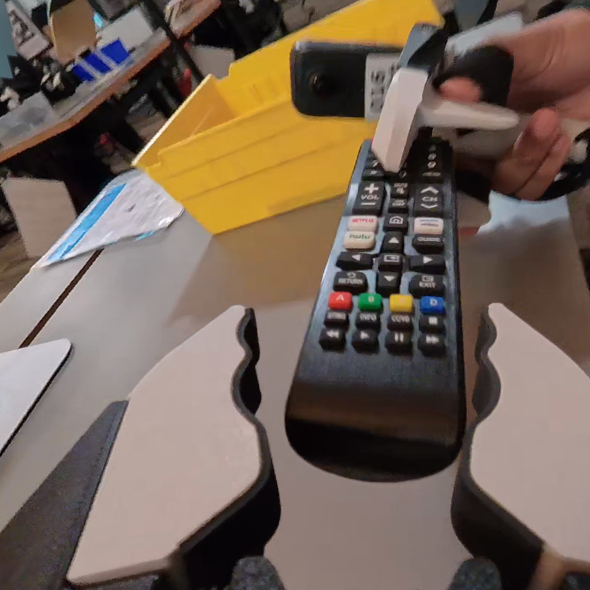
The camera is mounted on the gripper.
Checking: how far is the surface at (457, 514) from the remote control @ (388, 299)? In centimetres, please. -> 7.0 centimetres
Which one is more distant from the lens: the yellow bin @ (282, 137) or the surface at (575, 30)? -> the yellow bin @ (282, 137)
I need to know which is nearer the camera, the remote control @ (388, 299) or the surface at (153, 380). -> the surface at (153, 380)
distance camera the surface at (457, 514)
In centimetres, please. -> 7.0 centimetres
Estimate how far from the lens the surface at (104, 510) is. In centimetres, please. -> 7.1 centimetres
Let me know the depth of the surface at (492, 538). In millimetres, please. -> 61 millimetres
